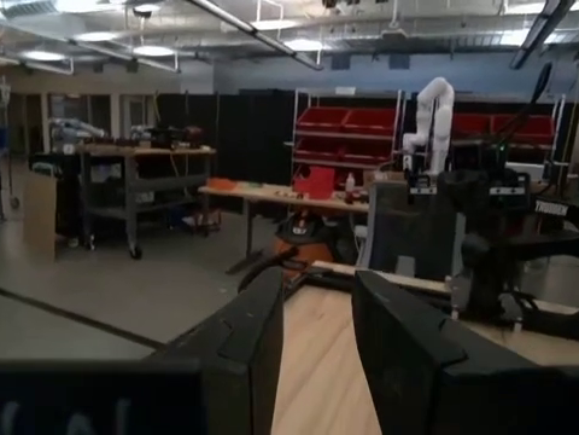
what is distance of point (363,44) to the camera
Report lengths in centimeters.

512.6 centimeters.

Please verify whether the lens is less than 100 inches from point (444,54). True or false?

False.

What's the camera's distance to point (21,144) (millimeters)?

4916 millimeters.

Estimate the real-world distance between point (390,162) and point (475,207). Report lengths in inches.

145.0 inches.

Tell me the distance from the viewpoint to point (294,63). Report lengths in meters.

5.361 meters.

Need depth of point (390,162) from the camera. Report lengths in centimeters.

414.0 centimeters.

